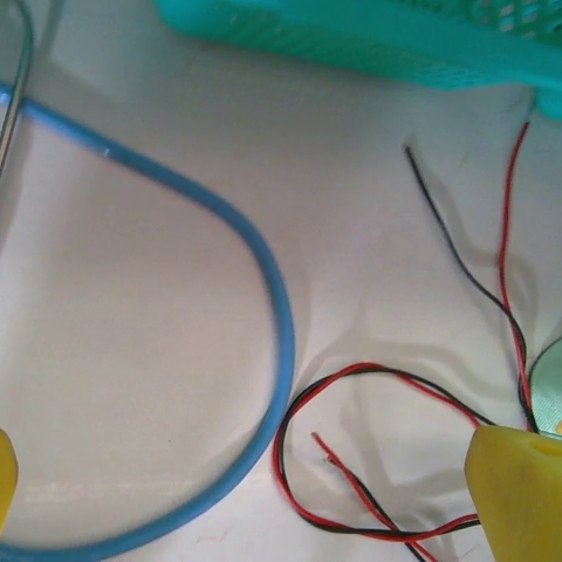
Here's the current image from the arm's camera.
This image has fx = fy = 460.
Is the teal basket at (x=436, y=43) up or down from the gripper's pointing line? Up.
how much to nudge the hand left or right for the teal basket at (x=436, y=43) Right by 73 millimetres.
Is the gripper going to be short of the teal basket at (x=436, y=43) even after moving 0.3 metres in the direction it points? No.
